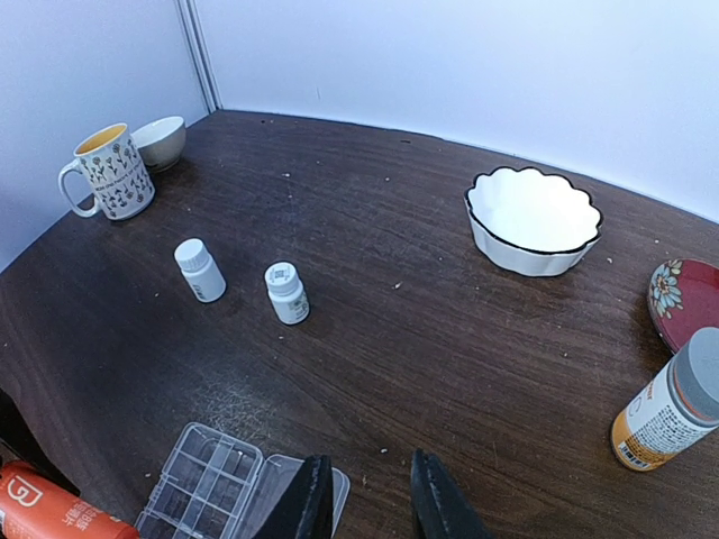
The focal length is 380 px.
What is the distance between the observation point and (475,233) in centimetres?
35.1

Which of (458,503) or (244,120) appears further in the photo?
(244,120)

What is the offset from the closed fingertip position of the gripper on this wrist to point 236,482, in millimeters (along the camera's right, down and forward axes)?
(-89, 93, 130)

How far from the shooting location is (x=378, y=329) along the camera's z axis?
1.027 ft

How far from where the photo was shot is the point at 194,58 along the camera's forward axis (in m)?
0.704

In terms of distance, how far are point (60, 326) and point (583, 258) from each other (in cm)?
58.4

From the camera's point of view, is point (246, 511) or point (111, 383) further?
point (111, 383)

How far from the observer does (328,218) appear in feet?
1.395

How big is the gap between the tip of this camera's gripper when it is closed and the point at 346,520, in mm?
158

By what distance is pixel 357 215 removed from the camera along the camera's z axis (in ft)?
1.393

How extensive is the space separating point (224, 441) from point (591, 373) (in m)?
0.285

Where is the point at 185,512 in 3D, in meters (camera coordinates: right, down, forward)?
(-0.125, 0.172, 0.208)

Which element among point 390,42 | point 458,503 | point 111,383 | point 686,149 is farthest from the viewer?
point 390,42

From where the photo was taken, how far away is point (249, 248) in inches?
15.84

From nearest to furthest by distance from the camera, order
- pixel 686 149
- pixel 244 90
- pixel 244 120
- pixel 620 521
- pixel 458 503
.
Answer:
1. pixel 458 503
2. pixel 620 521
3. pixel 686 149
4. pixel 244 120
5. pixel 244 90

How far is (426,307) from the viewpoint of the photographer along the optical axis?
0.325 m

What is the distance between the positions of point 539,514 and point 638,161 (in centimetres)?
46.2

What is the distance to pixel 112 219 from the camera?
47.0 centimetres

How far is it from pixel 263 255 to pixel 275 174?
6.52 inches

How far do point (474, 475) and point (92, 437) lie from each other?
31.1 centimetres

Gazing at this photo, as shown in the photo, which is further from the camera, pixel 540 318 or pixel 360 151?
pixel 360 151

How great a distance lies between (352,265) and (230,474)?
219mm

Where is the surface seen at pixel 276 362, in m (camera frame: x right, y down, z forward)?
(-0.071, 0.078, 0.298)

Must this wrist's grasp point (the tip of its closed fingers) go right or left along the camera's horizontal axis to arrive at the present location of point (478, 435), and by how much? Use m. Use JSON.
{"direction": "right", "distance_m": 0.077}

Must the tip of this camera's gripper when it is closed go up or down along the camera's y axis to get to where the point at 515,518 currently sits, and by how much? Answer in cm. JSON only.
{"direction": "down", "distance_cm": 10.7}

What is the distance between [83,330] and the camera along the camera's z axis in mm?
336

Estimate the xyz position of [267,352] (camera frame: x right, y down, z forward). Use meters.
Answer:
(-0.081, 0.071, 0.306)
